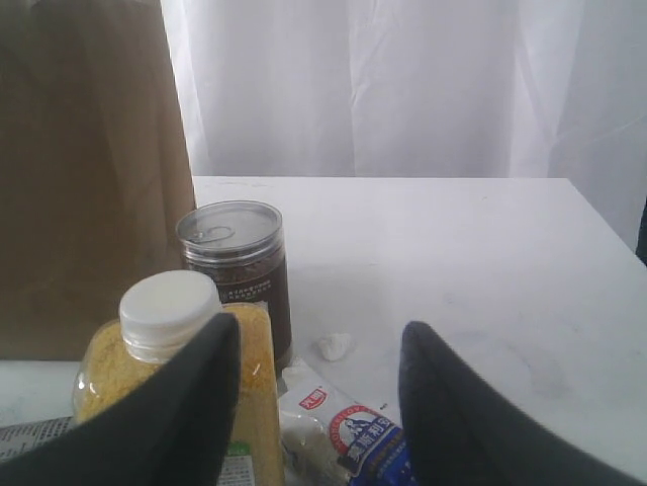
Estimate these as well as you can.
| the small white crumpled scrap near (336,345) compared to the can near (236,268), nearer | the can |
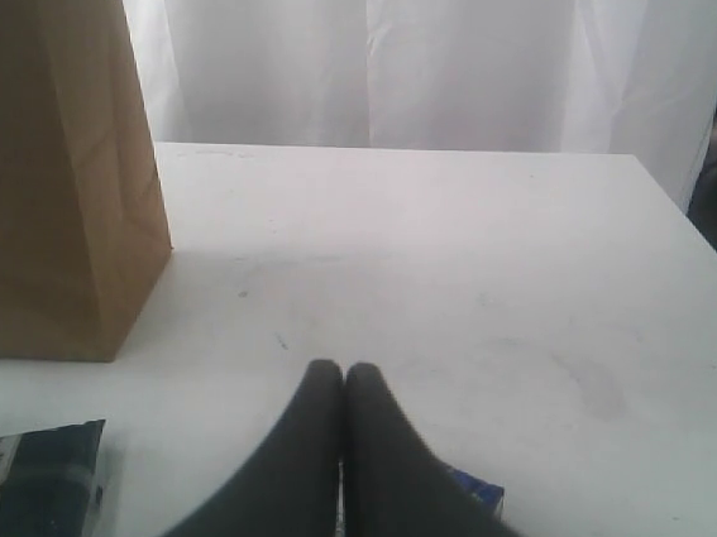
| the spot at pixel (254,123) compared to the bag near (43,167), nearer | the bag near (43,167) |
